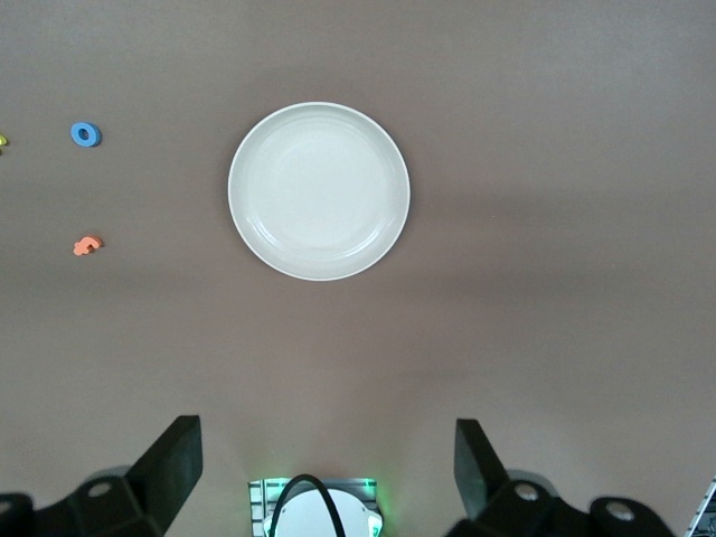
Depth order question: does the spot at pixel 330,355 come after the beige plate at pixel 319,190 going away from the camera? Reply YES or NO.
YES
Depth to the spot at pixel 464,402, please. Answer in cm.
The spot at pixel 464,402 sits about 62.2 cm away.
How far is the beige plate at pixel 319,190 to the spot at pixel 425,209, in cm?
Around 12.6 cm, point to point.
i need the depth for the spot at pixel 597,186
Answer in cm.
The depth is 51.1 cm.
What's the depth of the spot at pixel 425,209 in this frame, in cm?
Approximately 51.0 cm.
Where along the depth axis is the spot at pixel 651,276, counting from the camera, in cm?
It's roughly 56.2 cm from the lens.
